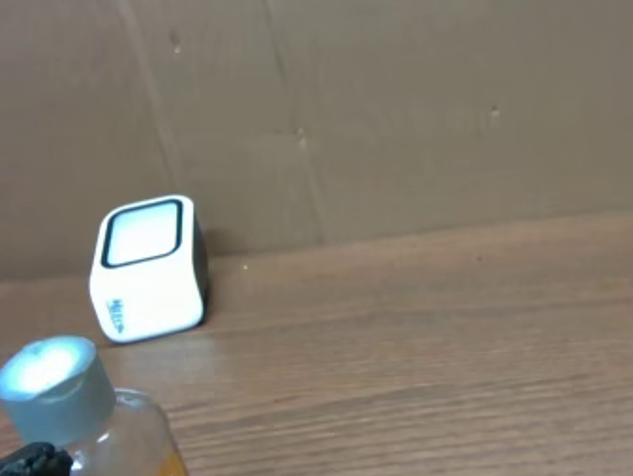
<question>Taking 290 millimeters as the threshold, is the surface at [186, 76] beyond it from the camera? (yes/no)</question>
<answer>yes</answer>
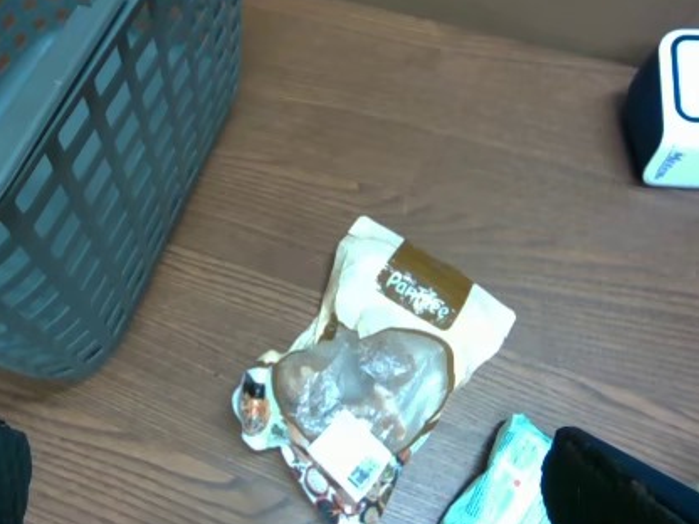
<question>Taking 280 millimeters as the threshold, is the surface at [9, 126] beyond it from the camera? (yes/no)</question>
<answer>no</answer>
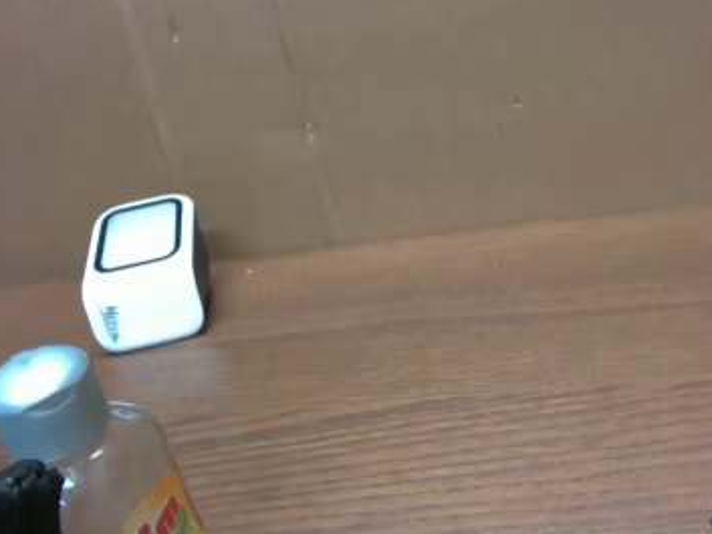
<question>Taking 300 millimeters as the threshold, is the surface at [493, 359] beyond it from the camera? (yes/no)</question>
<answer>yes</answer>
